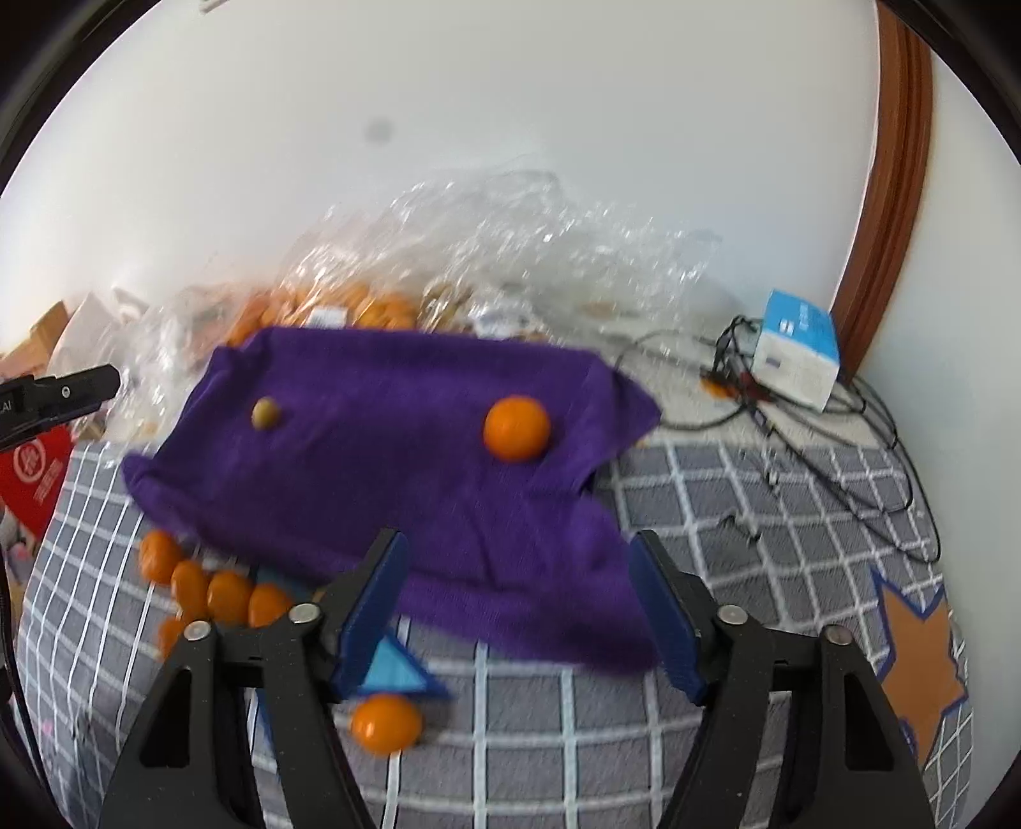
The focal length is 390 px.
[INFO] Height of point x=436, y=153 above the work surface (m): 0.17
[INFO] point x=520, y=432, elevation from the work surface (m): 0.03
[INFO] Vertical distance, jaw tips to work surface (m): 0.09
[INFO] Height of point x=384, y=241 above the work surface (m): 0.09
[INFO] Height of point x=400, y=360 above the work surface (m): 0.02
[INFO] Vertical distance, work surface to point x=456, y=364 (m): 0.02
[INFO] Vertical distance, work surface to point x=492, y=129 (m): 0.19
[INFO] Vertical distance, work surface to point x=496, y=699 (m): 0.00
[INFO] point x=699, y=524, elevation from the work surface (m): 0.00
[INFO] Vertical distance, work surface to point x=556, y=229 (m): 0.10
